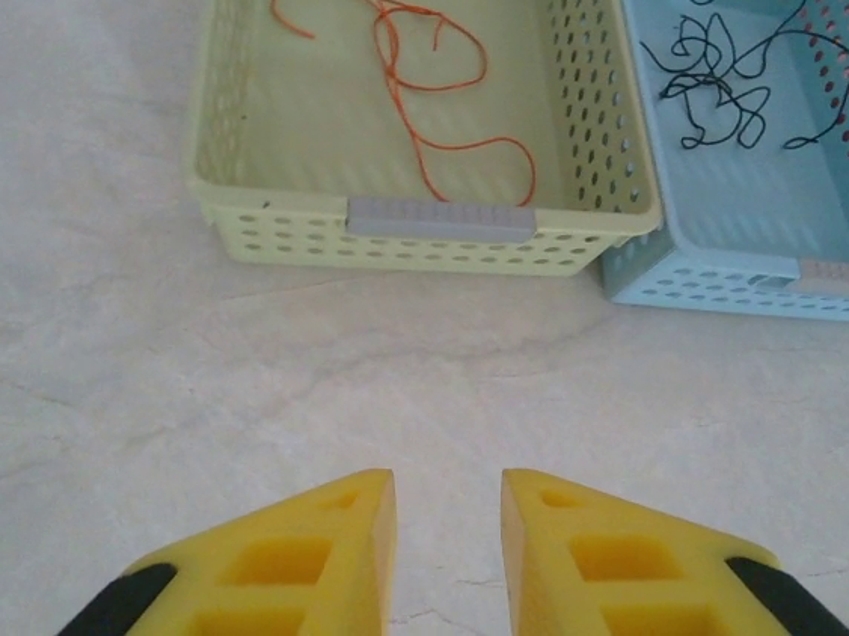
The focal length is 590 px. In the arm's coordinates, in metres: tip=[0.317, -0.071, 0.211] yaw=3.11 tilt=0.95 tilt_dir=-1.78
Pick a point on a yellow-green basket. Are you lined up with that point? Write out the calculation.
Yellow-green basket: pixel (422, 222)
Where the gripper would land if it went straight down: (342, 551)
Offset right in the picture ≈ 0.016 m
Offset up in the picture ≈ 0.119 m
Picture right, in the arm's axes = (cos(yaw), sin(yaw)) = (cos(3.11), sin(3.11)) = (-1.000, 0.032)
Picture up, in the arm's axes = (-sin(yaw), cos(yaw)) = (-0.032, -1.000)
Move = offset right · picture right + offset up · picture up = 0.016 · (-1.000, 0.032) + 0.119 · (-0.032, -1.000) = (-0.020, -0.118) m
Goal = tip + move = (0.317, -0.071) + (-0.020, -0.118) = (0.297, -0.189) m
Distance to move = √((-0.020)² + (-0.118)²) = 0.120 m
Lined up (within 0.02 m)? 0.120 ≥ 0.02, so no
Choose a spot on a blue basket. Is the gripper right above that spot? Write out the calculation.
Blue basket: pixel (754, 267)
Where the gripper would land if it went straight down: (342, 551)
Offset right in the picture ≈ 0.168 m
Offset up in the picture ≈ 0.112 m
Picture right, in the arm's axes = (cos(yaw), sin(yaw)) = (cos(3.11), sin(3.11)) = (-1.000, 0.032)
Picture up, in the arm's axes = (-sin(yaw), cos(yaw)) = (-0.032, -1.000)
Move = offset right · picture right + offset up · picture up = 0.168 · (-1.000, 0.032) + 0.112 · (-0.032, -1.000) = (-0.172, -0.107) m
Goal = tip + move = (0.317, -0.071) + (-0.172, -0.107) = (0.145, -0.178) m
Distance to move = √((-0.172)² + (-0.107)²) = 0.203 m
Lined up (within 0.02 m)? 0.203 ≥ 0.02, so no
